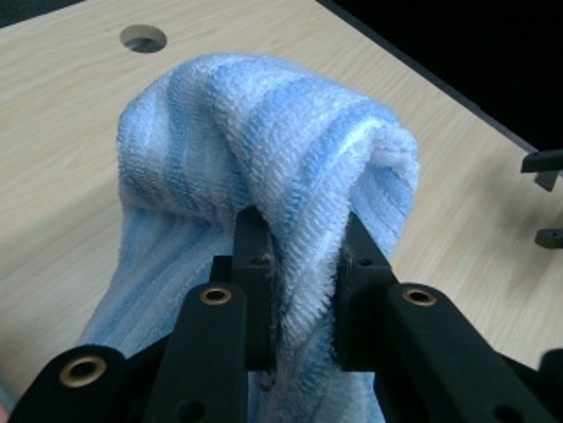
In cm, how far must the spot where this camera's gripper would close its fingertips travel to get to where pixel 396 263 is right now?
25.8

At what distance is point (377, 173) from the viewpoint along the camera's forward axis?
11.4cm

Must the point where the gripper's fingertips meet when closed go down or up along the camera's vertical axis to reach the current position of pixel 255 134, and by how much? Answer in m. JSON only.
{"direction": "up", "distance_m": 0.026}

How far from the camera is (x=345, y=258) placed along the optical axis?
3.23 inches

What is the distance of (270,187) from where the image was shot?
8.9 cm

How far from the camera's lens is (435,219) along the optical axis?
1.277 ft

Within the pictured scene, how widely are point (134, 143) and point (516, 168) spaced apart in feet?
1.549

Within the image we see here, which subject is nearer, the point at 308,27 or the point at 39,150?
the point at 39,150

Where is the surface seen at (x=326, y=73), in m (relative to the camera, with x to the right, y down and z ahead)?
(0.054, -0.169, 0.471)

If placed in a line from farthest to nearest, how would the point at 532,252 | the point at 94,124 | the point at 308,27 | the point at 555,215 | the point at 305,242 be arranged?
the point at 308,27 → the point at 555,215 → the point at 532,252 → the point at 94,124 → the point at 305,242

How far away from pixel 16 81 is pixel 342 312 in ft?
1.278

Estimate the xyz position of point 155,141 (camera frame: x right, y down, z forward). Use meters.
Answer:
(-0.039, -0.022, 0.117)

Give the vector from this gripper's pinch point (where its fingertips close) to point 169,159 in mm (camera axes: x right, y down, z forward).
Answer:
(-37, -23, 1)

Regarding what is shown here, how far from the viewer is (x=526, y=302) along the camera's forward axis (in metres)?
0.366

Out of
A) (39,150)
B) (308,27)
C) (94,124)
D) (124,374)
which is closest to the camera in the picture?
(124,374)

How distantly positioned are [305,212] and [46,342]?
242 millimetres

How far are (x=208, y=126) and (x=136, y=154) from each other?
2.9 centimetres

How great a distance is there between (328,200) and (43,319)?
0.820 feet

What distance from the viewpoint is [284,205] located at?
0.286 ft

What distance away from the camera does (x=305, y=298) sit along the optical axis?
0.275ft

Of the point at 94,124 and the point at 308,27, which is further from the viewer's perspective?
the point at 308,27

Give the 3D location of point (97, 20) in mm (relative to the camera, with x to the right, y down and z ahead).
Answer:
(-202, -210, 406)

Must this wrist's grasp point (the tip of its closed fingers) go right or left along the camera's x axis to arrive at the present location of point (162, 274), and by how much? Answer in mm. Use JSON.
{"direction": "left", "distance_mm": 43}

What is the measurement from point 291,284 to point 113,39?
413mm

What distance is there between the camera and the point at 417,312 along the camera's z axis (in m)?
0.068

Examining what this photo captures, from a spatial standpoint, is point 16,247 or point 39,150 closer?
point 16,247

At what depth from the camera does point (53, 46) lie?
0.370 m
